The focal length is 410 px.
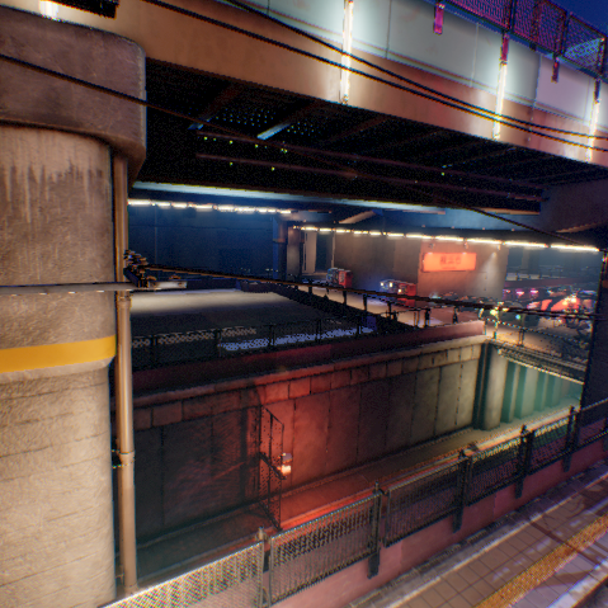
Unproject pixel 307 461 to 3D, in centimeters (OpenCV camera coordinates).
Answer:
(21, 777, 2051)

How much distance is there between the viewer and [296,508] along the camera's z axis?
1912cm

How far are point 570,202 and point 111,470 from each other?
19.3 meters

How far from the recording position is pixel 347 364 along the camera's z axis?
20364 mm

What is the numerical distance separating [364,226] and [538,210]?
1425 centimetres

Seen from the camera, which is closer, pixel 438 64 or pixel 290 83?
pixel 290 83

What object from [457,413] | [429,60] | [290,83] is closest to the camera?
[290,83]

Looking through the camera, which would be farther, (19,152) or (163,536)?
(163,536)

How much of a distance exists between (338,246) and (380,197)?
96.9ft

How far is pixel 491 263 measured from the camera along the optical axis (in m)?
38.5

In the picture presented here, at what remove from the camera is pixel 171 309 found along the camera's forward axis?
3008 cm

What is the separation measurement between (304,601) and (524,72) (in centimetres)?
1341

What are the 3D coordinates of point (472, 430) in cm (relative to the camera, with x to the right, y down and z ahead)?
(1109, 827, 2680)

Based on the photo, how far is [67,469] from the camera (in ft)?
20.2

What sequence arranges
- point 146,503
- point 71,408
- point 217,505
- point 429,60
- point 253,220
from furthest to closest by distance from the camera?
point 253,220, point 217,505, point 146,503, point 429,60, point 71,408

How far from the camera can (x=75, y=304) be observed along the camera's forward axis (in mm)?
5728

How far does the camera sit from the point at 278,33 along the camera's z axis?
717 centimetres

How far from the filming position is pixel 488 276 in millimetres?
38511

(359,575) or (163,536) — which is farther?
(163,536)

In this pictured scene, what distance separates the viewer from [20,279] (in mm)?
5344

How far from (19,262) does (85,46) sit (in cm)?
290

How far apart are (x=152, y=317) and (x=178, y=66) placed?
22.8m

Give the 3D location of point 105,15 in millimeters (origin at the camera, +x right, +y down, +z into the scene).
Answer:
(-1955, -2852, 3931)
